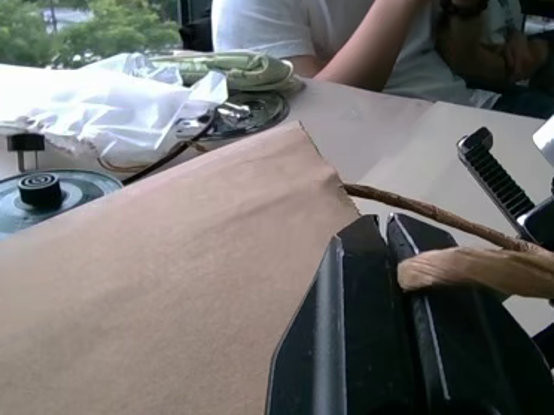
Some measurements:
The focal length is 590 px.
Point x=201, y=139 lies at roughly 23.2 in from the camera.
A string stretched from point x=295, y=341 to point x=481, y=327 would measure 0.8 in.
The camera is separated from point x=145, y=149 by 21.2 in.
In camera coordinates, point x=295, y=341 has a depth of 2.6 in.
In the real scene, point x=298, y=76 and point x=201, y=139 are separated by 10.2 in, point to point.
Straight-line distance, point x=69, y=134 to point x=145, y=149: 2.7 in.
